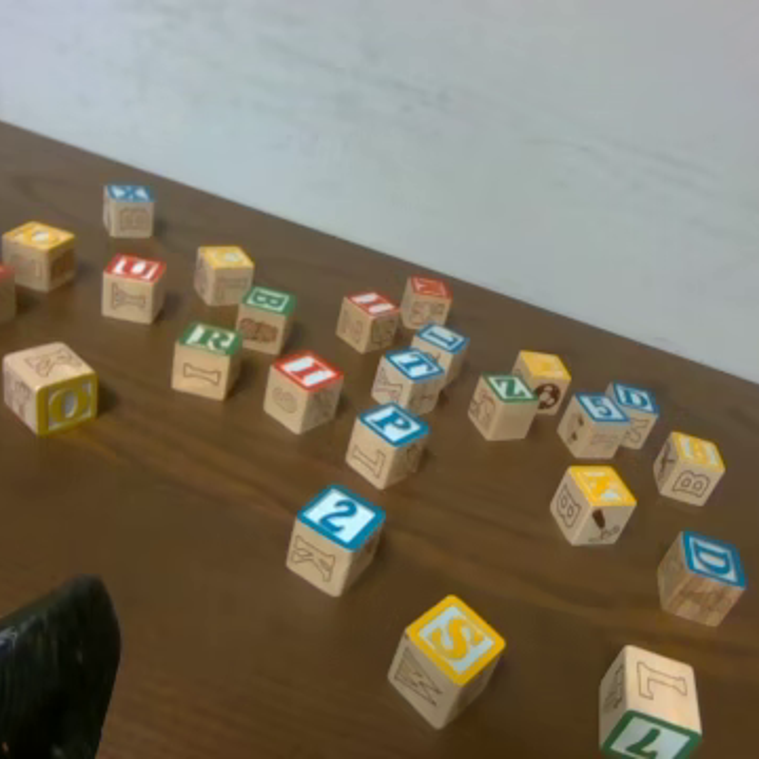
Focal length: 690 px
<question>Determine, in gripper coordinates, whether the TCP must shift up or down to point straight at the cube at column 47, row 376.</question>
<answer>down</answer>
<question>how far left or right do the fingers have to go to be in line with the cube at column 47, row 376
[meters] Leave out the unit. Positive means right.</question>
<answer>-0.188</answer>
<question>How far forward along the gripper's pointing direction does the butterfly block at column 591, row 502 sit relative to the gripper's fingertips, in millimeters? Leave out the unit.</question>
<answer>223</answer>
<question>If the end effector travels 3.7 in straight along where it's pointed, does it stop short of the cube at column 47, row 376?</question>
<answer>yes</answer>
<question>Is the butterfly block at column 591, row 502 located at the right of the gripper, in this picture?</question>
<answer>yes</answer>
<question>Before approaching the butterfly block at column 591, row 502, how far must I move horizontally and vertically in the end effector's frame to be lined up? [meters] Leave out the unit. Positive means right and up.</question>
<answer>0.073, -0.135</answer>
